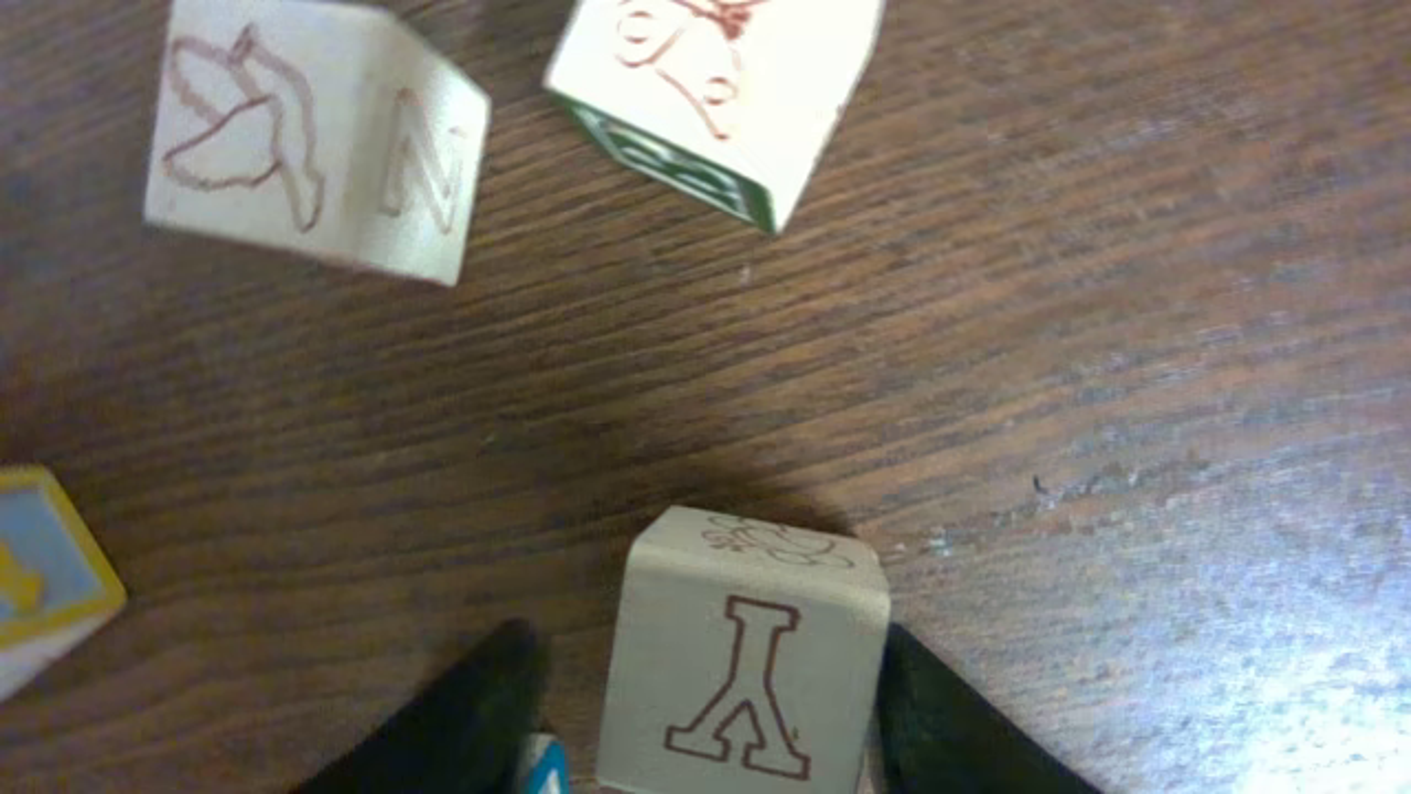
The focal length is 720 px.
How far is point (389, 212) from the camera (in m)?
0.10
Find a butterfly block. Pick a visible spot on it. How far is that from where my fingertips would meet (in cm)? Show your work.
Where the fingertips would meet: at (697, 657), depth ≈ 9.5 cm
Butterfly block: at (757, 603), depth ≈ 8.4 cm
Forward = object depth - fingertip depth = 8.4 - 9.5 = -1.1 cm
Right of the fingertips ≈ 0.7 cm
Down from the fingertips ≈ -1.0 cm
Total distance = √(forward² + right² + down²) = √((-1.1)² + 0.7² + (-1.0)²) = 1.6 cm
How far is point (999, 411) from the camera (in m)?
0.11
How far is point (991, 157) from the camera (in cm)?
11.0
